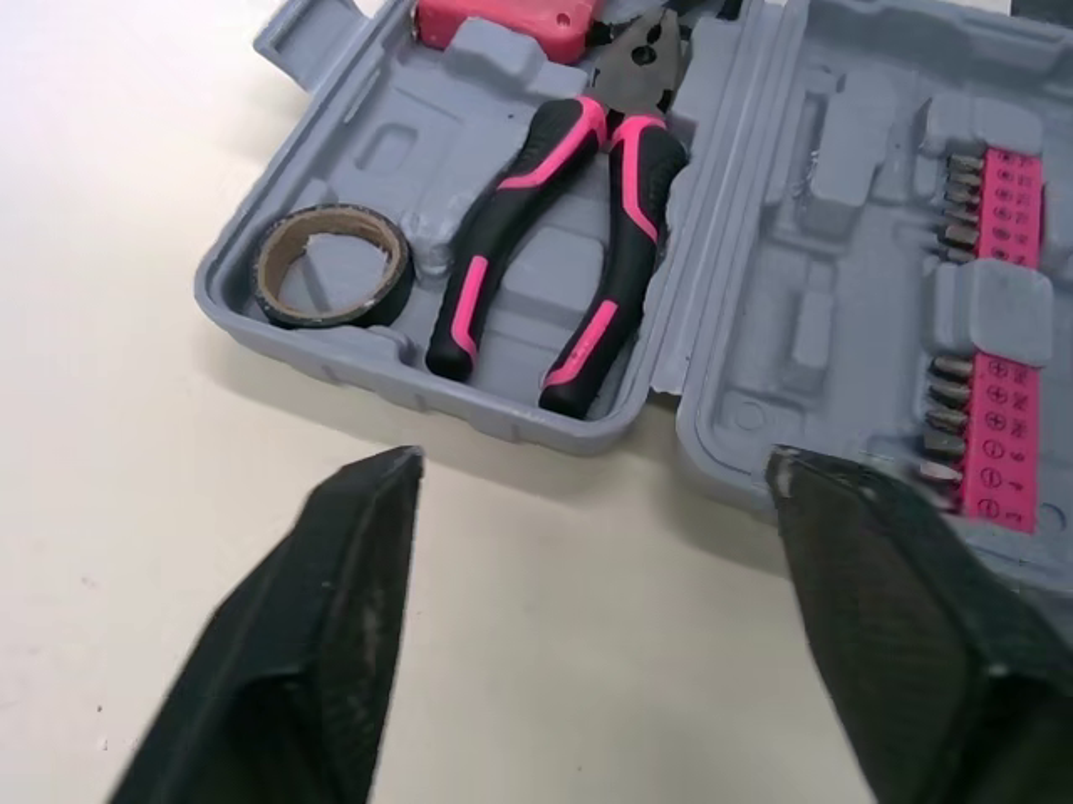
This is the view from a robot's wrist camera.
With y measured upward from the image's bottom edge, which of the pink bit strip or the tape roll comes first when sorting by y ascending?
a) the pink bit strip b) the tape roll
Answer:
b
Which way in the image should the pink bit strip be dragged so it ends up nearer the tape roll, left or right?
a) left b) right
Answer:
a
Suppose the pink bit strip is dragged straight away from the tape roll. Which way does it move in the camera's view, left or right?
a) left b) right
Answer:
b
